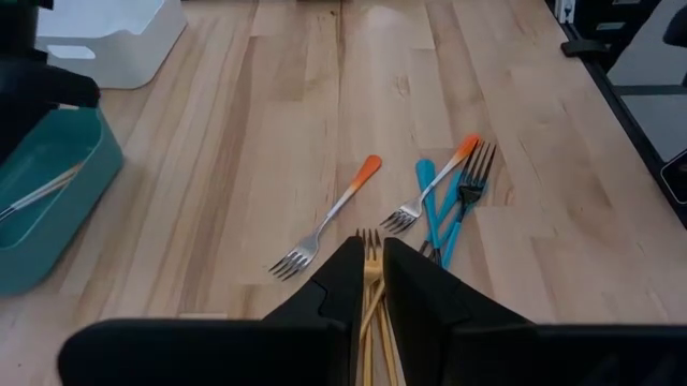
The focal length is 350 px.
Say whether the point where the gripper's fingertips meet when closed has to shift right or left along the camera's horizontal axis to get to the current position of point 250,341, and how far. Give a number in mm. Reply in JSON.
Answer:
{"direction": "left", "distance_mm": 19}

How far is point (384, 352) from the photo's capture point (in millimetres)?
277

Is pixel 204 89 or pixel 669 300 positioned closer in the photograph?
pixel 669 300

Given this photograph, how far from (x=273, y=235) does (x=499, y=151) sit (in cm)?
26.4

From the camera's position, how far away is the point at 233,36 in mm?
531

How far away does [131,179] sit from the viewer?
38.3cm

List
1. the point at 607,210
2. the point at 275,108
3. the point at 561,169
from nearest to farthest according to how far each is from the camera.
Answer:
the point at 607,210
the point at 561,169
the point at 275,108

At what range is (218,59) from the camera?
0.501 m

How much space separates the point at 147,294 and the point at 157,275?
0.019m

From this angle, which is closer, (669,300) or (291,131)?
(669,300)

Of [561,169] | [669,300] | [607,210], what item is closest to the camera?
[669,300]

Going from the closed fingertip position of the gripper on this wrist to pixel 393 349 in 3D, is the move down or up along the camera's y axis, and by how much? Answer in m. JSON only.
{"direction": "down", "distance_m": 0.104}

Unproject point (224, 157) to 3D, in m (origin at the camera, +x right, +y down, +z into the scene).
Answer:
(-0.138, -0.045, 0.397)

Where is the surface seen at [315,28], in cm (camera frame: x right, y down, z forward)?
(-4.8, -26.2, 53.8)

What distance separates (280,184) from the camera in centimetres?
37.3

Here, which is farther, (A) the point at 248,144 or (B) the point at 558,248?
(A) the point at 248,144

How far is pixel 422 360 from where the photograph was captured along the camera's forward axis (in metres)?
0.071

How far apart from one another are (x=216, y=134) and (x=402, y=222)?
245 mm

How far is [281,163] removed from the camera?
1.278ft

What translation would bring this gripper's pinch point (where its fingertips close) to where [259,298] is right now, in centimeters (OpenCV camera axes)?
(-8.6, 7.1, 19.6)

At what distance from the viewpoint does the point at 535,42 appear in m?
0.502

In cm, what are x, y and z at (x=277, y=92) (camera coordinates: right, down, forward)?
(-9.0, -13.7, 45.6)

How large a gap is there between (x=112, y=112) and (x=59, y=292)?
0.791 feet

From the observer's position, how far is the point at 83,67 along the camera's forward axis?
44.0 centimetres

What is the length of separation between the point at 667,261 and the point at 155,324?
1.377ft

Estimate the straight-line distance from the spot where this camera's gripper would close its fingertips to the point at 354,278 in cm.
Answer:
3.4

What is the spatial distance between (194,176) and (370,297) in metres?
0.233
